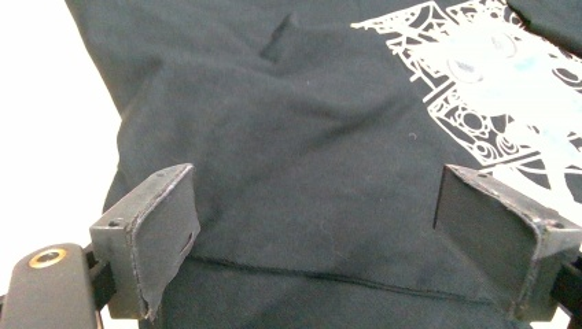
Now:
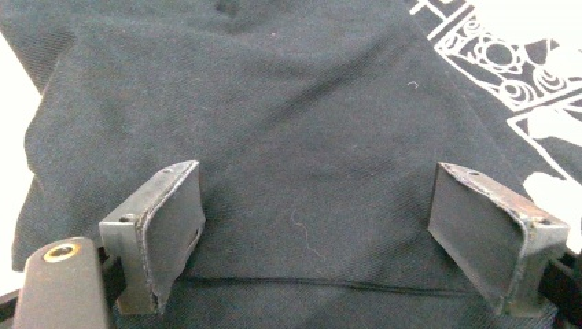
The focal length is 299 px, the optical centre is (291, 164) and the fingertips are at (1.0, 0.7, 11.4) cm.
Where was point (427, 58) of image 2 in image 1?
[423, 117]
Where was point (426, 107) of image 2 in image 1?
[421, 154]
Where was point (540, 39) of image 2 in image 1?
[501, 113]
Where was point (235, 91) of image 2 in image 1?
[280, 122]
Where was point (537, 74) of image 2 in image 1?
[499, 139]
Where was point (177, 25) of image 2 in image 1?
[229, 64]
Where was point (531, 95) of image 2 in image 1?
[495, 154]
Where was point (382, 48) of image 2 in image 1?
[391, 105]
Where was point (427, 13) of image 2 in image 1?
[422, 82]
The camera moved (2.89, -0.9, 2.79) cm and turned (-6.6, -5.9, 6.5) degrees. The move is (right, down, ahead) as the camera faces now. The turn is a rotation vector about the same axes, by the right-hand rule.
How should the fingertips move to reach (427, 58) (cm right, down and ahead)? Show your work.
Same point in image 1: (423, 117)
Lens distortion: small
With the camera's turn undone = (423, 117) rotated by (6.6, 5.9, -6.5) degrees = (457, 59)
Shift in x = 457 - 427 = 30 px
Pixels from centre = 457 - 291 = 166 px
Depth = (focal length * move right - pixels from centre * move ahead) / shift = (299 * 2.89 - 166 * 2.79) / 30 = (864.11 - 463.14) / 30 = 400.97 / 30 = 13.4 cm
Right of the camera = (x - centre x) * depth / focal length = (427 - 291) * 13.4 / 299 = 6.1 cm
Down from the camera = (y - centre y) * depth / focal length = (58 - 164) * 13.4 / 299 = -4.8 cm
From the fingertips = (right, down, depth) - fingertips = (6.1, -4.8, 13.4) - (1.0, 0.7, 11.4) = (5.1, -5.5, 2.0) cm
If I closed now, would that point be between the fingertips? no
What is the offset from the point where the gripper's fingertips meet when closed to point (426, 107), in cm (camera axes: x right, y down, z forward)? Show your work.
Same point in image 1: (421, 154)
Lens distortion: small
With the camera's turn undone = (421, 154) rotated by (6.6, 5.9, -6.5) degrees = (457, 100)
Shift in x = 457 - 426 = 31 px
Pixels from centre = 457 - 291 = 166 px
Depth = (focal length * move right - pixels from centre * move ahead) / shift = (299 * 2.89 - 166 * 2.79) / 31 = (864.11 - 463.14) / 31 = 400.97 / 31 = 12.9 cm
Right of the camera = (x - centre x) * depth / focal length = (426 - 291) * 12.9 / 299 = 5.8 cm
Down from the camera = (y - centre y) * depth / focal length = (107 - 164) * 12.9 / 299 = -2.5 cm
From the fingertips = (right, down, depth) - fingertips = (5.8, -2.5, 12.9) - (1.0, 0.7, 11.4) = (4.8, -3.2, 1.5) cm
If I closed now, would that point be between the fingertips? no
